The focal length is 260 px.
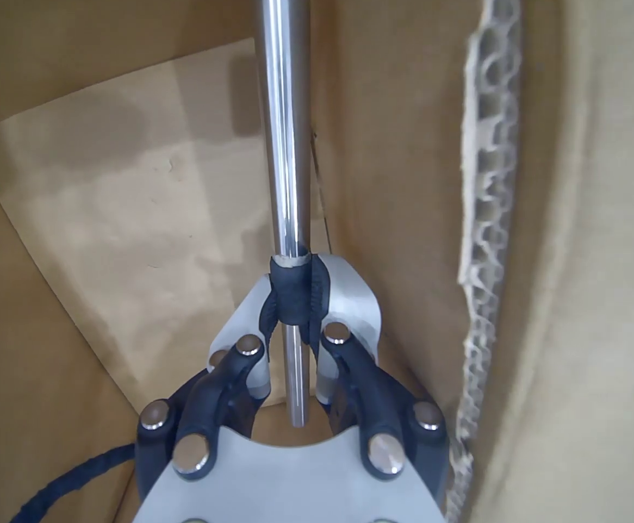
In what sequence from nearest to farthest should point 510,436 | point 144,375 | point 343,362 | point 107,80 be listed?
point 510,436
point 343,362
point 107,80
point 144,375

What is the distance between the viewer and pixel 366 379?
2.86 inches

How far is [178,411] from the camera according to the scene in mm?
69

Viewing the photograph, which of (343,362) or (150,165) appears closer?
(343,362)

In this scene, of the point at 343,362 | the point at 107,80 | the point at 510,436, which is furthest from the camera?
the point at 107,80

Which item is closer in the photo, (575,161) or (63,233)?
(575,161)

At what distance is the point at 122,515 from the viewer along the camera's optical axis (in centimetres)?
18.4

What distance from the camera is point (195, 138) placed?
0.522 ft

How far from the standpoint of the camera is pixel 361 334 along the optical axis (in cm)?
9.3

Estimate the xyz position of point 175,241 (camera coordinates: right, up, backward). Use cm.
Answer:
(-10.2, 1.2, -18.2)

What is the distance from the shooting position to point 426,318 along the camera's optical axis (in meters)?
0.080

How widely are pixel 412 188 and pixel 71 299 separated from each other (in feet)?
0.816

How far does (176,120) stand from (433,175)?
161 mm

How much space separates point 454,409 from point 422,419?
1.0 cm

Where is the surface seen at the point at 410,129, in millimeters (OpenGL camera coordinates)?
(23, 32, -65)

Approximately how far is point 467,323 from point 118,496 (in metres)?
0.294

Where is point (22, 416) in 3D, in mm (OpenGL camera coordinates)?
(-180, -95, -136)

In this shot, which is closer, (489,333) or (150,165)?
(489,333)

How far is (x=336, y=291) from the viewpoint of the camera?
10.1cm

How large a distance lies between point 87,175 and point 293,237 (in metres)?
0.156

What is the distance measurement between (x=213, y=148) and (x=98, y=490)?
263mm

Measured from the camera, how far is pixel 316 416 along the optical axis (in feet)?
0.800

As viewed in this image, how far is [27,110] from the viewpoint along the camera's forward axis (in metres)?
0.135
